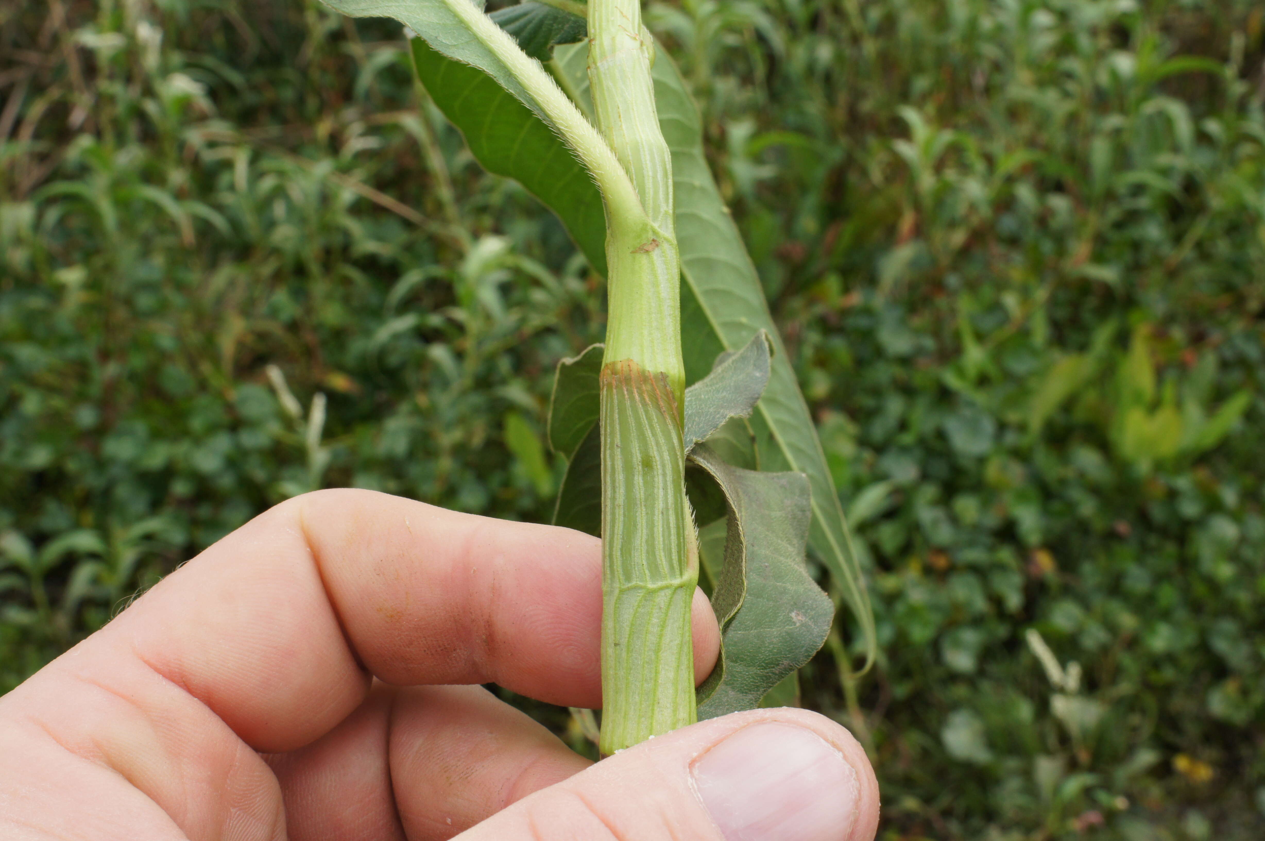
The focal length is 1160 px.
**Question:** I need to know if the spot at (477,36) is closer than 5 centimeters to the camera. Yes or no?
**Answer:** No

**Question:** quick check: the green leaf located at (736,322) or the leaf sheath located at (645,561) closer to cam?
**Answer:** leaf sheath

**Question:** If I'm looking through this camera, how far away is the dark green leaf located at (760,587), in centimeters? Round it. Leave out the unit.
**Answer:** 13

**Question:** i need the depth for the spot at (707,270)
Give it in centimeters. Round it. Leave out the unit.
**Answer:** 16

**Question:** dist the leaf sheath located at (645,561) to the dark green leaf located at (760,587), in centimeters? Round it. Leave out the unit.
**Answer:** 2

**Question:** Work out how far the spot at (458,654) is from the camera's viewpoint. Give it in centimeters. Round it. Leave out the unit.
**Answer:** 18

